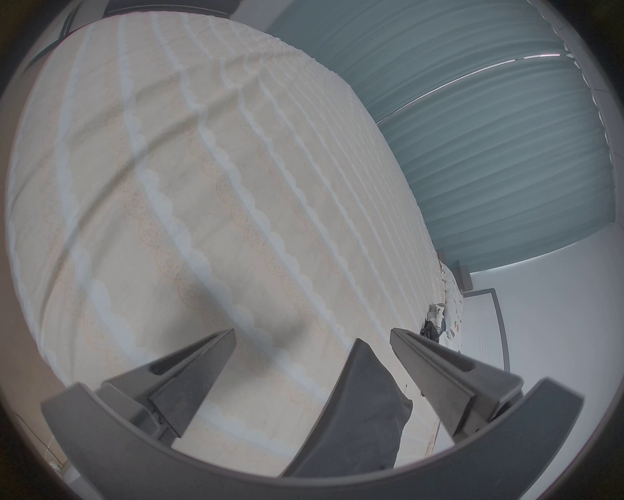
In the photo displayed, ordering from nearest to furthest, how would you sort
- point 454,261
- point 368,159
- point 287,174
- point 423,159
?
point 287,174
point 368,159
point 423,159
point 454,261

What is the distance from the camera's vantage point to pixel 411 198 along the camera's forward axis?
934mm

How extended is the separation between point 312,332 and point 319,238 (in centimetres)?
12.0

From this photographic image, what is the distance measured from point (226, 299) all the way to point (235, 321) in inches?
0.78

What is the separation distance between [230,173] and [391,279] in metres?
0.376

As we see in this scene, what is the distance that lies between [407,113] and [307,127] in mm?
1340

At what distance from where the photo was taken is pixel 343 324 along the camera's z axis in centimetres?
22.0

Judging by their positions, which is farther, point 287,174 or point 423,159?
point 423,159

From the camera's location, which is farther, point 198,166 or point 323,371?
point 323,371

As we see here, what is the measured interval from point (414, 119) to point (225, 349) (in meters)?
1.654

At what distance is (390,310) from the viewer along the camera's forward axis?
1.096 feet

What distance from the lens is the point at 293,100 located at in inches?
10.91

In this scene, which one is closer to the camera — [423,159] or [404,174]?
[423,159]

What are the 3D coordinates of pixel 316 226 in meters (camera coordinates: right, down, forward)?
(0.007, -0.032, 0.229)

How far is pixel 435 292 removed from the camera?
2.495ft

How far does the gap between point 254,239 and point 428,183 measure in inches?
62.83

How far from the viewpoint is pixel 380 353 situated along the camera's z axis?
0.882 ft

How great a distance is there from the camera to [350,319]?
0.766 feet

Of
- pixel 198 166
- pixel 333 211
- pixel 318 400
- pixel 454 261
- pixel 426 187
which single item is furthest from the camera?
pixel 454 261

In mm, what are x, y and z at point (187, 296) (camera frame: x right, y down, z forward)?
(-93, 34, 107)

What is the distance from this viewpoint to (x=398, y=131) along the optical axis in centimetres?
111.0

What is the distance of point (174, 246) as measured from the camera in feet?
0.352

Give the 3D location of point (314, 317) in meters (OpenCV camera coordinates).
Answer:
(0.003, 0.078, 0.188)
